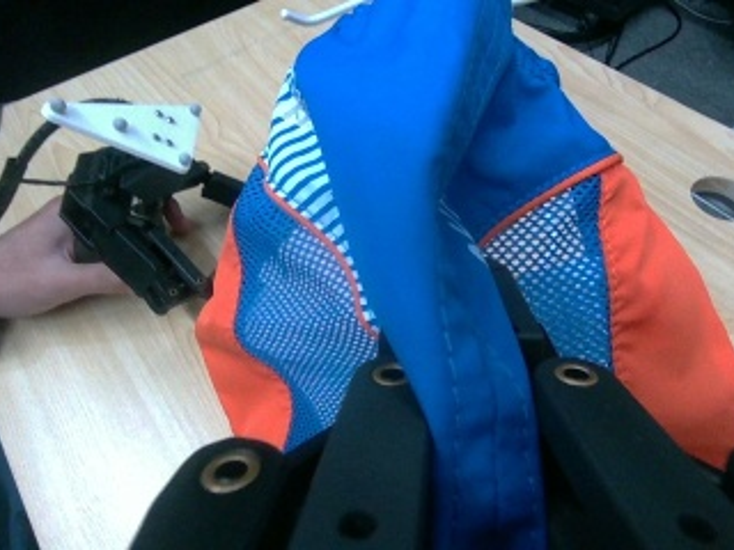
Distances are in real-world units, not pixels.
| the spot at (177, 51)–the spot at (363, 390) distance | 23.9 inches |
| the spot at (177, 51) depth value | 22.6 inches |
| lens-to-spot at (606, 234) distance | 4.4 inches |
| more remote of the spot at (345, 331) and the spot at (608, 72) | the spot at (608, 72) |
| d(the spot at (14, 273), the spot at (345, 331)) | 12.5 inches |
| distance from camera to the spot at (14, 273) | 13.3 inches |
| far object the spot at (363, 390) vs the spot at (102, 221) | the spot at (102, 221) |
